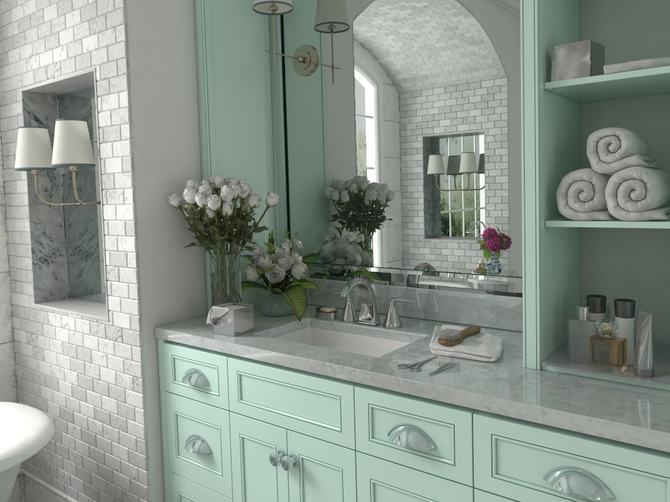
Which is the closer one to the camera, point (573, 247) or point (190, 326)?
point (573, 247)

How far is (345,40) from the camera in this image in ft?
8.71

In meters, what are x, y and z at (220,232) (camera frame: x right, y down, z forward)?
(-0.49, 0.02, 2.48)

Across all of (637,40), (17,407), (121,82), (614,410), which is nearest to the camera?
(614,410)

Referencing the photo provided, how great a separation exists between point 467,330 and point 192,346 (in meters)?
1.12

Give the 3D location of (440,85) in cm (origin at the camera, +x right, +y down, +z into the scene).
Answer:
(43, -58, 238)

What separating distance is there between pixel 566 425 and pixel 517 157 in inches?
42.6

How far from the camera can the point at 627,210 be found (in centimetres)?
162

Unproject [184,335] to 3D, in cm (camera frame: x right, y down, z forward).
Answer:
(-61, 44, 236)

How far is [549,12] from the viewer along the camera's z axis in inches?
70.1

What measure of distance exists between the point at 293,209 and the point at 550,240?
1.42 meters

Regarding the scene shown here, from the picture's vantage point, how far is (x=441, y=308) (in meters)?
2.43

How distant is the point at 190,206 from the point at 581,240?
1.51 m

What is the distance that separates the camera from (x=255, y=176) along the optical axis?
286 cm

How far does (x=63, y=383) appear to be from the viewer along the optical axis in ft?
9.41

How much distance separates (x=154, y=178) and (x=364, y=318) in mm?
1077

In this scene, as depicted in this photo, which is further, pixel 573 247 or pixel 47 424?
pixel 47 424

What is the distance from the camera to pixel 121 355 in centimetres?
253

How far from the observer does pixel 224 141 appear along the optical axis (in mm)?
2706

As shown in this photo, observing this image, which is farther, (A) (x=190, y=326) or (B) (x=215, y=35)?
(B) (x=215, y=35)

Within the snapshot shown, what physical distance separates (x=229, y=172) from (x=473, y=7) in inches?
50.7

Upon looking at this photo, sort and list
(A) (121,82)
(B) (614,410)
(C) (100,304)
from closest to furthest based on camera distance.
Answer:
1. (B) (614,410)
2. (A) (121,82)
3. (C) (100,304)

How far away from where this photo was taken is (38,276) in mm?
3011
